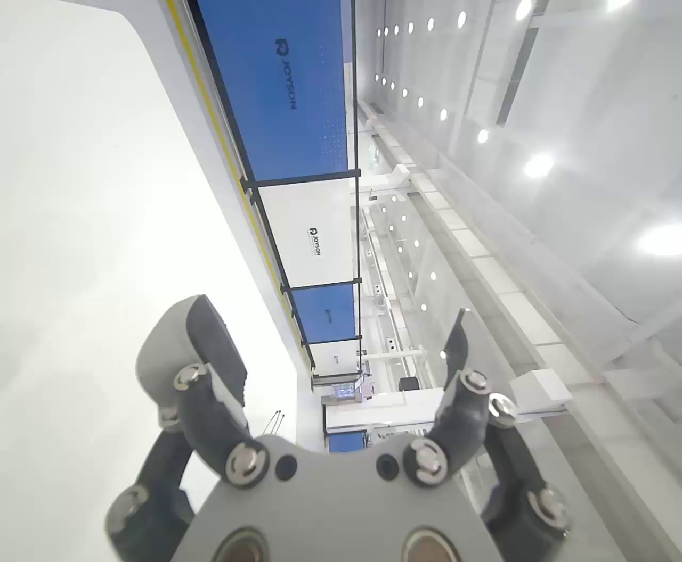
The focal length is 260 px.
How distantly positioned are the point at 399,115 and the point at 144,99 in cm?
843.3

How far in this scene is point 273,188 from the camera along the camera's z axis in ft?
6.806

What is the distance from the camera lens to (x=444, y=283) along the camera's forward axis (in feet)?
18.038

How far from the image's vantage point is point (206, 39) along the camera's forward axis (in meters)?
1.553

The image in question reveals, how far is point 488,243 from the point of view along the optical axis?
4.347 meters

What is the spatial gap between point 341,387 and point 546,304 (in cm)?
351.0

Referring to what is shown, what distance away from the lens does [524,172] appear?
3.666 m

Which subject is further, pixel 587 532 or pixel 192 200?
pixel 587 532

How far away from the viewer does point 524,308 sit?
373.1 centimetres

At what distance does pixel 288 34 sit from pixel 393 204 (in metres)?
5.998

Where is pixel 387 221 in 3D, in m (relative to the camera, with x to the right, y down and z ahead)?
(1.576, -2.388, 7.616)

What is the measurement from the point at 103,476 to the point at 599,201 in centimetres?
440.9

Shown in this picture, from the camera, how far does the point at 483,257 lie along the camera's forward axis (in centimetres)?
436.0

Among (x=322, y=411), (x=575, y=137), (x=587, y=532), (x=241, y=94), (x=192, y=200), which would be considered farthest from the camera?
(x=322, y=411)

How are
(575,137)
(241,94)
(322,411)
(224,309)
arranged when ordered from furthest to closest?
(322,411) → (575,137) → (241,94) → (224,309)

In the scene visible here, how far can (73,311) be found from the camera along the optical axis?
188 mm

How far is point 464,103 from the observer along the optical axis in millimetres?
4618

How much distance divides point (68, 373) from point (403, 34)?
30.813ft

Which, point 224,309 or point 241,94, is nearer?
point 224,309

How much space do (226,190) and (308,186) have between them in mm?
663

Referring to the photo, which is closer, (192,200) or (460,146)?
(192,200)

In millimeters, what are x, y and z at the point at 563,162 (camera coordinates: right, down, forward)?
(2989, -1787, 3123)

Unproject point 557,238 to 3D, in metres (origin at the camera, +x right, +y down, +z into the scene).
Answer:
(3.032, -0.815, 3.283)
